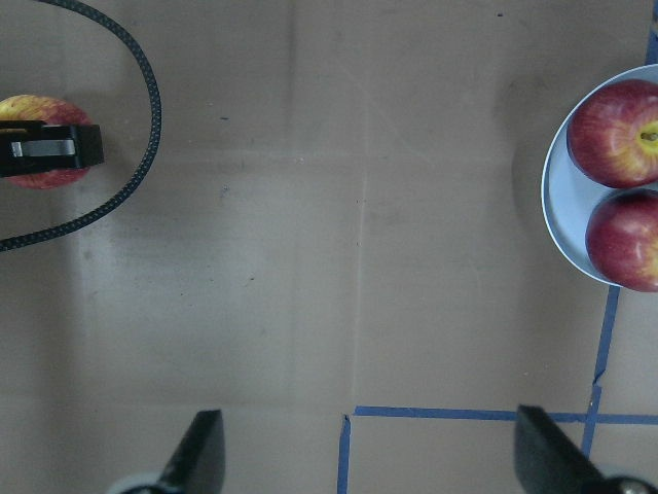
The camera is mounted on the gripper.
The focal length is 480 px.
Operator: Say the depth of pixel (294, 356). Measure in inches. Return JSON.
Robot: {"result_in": 18}
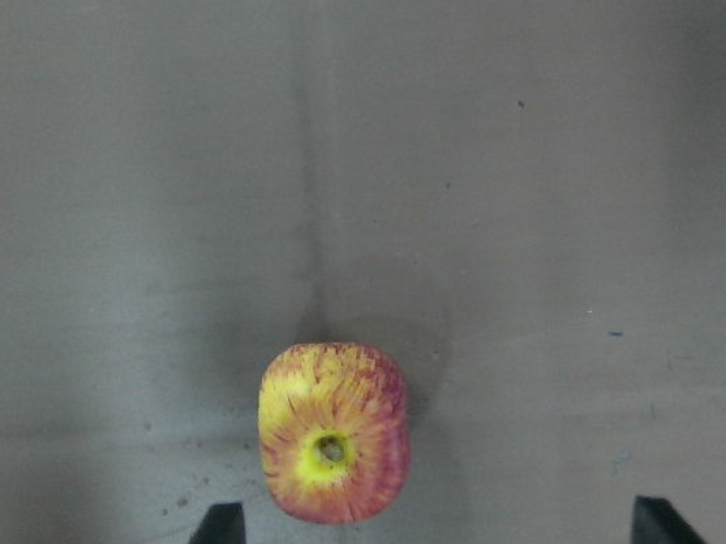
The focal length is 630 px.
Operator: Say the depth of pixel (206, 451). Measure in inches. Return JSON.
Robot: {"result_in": 12}
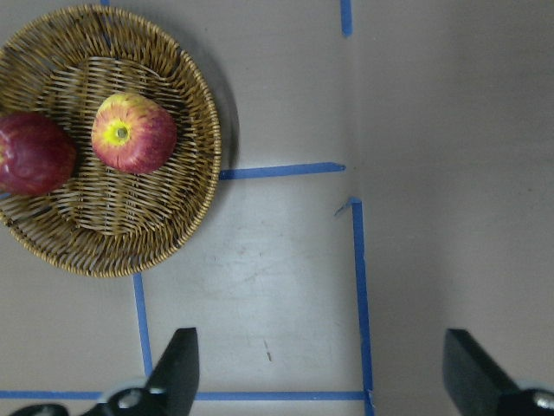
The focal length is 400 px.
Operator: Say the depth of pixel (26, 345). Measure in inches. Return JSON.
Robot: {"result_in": 18}
